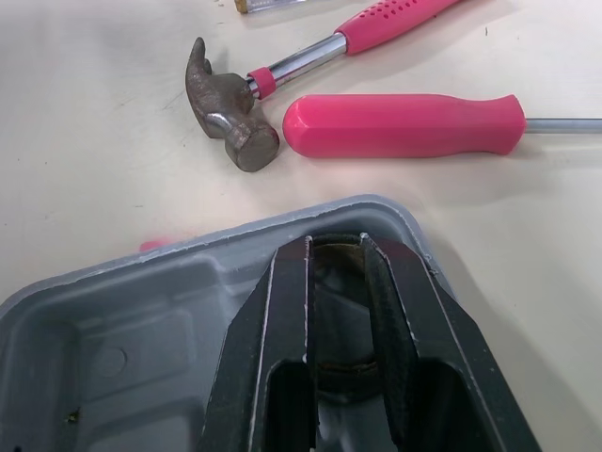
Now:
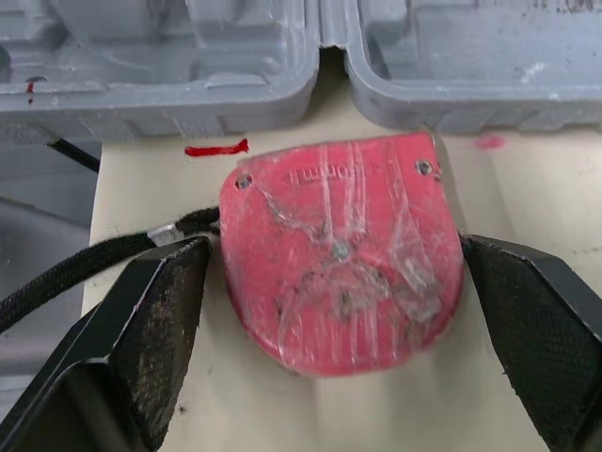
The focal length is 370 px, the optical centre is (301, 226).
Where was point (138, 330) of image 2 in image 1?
on the gripper
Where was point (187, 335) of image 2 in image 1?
on the gripper
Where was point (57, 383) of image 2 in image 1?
on the gripper
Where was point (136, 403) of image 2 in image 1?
on the gripper
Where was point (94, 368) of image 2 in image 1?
on the gripper
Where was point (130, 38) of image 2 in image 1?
out of view
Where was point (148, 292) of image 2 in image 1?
on the gripper
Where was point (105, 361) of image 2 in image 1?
on the gripper
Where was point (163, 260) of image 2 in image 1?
on the gripper
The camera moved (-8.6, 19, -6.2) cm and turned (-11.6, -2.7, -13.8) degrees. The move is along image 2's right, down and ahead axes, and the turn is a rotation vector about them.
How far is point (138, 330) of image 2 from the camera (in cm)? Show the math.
In image 1: it moves with the camera, so can't triangulate
Depth ≈ 6.2 cm
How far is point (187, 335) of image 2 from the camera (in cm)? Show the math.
In image 1: it moves with the camera, so can't triangulate
Depth ≈ 8.4 cm
